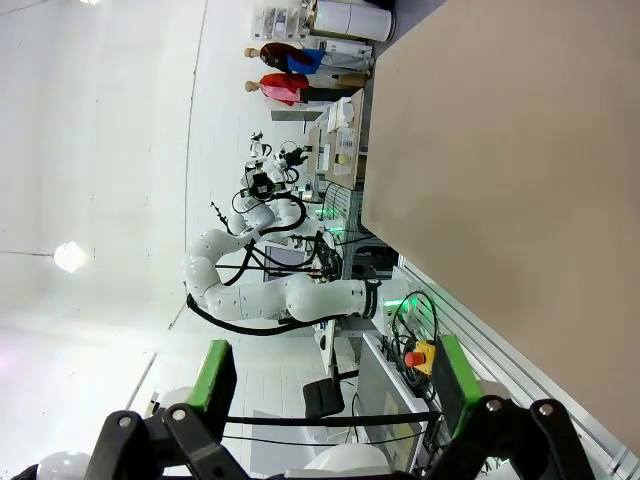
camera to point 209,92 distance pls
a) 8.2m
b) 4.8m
b
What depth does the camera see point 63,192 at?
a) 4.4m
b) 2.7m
a
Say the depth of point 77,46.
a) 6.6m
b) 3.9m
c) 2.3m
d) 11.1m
b
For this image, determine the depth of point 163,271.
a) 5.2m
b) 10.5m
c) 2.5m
a
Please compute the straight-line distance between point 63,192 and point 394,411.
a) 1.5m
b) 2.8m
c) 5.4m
c
